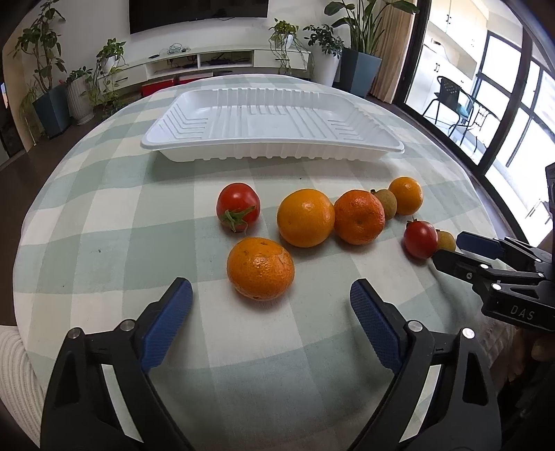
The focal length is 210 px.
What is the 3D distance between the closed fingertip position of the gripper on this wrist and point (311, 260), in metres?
0.036

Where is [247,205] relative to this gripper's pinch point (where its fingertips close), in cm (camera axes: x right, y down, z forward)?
(-1.5, -4.7, 1.6)

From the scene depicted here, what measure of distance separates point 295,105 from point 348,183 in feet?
0.673

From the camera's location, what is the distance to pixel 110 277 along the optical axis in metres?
0.124

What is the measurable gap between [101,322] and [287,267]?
0.134 m

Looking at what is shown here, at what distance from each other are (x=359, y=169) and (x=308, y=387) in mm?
219

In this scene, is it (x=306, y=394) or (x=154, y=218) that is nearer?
(x=306, y=394)

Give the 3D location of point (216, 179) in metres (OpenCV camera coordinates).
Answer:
(-0.051, -0.042, 0.198)

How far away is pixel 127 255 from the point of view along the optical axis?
137 millimetres

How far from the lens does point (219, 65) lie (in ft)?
5.378

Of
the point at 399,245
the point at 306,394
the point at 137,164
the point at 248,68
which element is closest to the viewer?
the point at 306,394

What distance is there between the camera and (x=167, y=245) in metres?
0.148

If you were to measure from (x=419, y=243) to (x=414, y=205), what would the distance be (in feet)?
0.155

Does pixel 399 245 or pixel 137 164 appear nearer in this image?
pixel 399 245

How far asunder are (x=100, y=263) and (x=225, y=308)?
0.109m

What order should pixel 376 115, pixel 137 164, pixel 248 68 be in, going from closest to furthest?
pixel 137 164, pixel 376 115, pixel 248 68

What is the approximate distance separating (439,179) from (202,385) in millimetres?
364

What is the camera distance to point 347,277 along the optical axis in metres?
0.142

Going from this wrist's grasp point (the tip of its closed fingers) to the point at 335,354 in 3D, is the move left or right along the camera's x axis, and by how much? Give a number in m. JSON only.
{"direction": "right", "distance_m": 0.040}

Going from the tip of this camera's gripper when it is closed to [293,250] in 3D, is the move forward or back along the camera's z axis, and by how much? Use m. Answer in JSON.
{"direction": "forward", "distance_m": 0.023}

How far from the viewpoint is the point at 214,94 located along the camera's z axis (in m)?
0.306

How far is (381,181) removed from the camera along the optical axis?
0.713 ft

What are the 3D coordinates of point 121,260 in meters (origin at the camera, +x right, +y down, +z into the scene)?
(-0.114, 0.029, 0.134)

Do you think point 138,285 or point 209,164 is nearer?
point 138,285

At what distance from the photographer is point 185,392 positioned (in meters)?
0.086

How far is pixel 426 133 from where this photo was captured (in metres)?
1.766

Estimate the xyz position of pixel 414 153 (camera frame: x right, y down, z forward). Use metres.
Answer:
(0.236, -0.114, 0.279)
